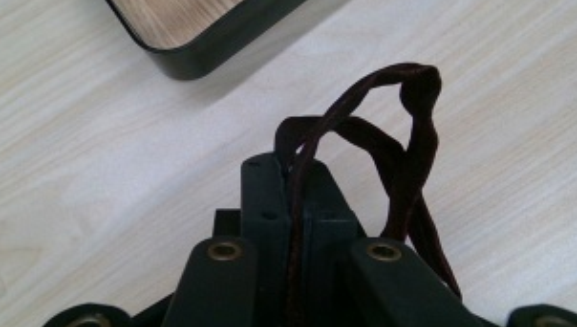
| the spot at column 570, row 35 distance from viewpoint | 19.1 centimetres |
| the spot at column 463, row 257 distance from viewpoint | 17.3 centimetres |
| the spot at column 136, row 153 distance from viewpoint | 18.8 centimetres |
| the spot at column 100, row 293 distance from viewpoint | 17.5 centimetres |
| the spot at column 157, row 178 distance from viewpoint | 18.5 centimetres |
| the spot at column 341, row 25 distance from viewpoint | 19.7 centimetres |
